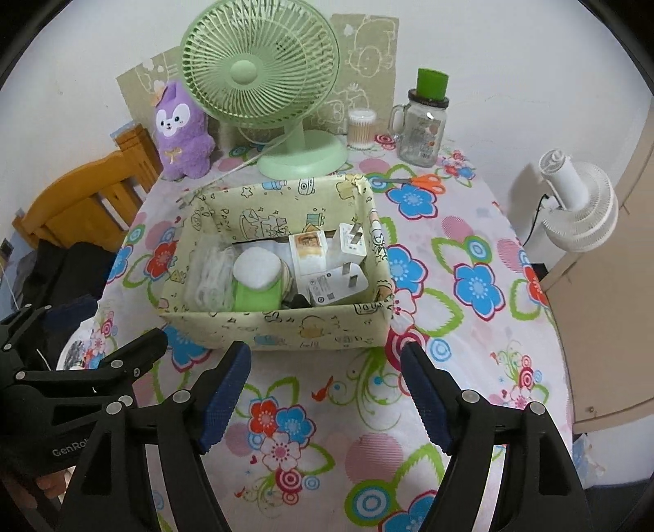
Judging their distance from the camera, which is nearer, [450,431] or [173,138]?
[450,431]

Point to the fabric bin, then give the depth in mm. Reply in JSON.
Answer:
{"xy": [286, 325], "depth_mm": 183}

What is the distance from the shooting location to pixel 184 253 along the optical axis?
0.22 metres

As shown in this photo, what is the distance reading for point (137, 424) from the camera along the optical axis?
0.197 feet

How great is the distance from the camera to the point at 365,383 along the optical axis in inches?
9.27

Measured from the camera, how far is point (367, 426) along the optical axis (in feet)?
0.69

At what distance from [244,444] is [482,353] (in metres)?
0.28

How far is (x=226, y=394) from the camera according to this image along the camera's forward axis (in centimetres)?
8.7

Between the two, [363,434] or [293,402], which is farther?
[293,402]

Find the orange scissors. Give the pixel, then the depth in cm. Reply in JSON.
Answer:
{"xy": [423, 182], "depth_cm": 38.7}

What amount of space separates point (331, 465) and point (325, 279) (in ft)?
0.58

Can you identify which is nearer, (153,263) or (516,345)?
(516,345)

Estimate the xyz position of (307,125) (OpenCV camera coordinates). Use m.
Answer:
(-0.039, -0.336, 0.471)

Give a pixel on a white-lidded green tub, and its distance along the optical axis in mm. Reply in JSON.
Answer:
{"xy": [256, 282], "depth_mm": 249}

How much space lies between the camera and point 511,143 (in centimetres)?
46.5

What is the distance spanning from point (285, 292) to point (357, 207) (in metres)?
0.12

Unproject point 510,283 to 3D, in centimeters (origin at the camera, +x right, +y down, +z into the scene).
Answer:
(25.6, 0.5, 28.0)

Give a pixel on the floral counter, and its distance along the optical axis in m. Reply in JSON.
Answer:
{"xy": [368, 409], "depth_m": 0.221}

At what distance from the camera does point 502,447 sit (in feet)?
0.58

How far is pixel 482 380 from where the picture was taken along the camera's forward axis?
0.22m

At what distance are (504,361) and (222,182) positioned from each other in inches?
20.69
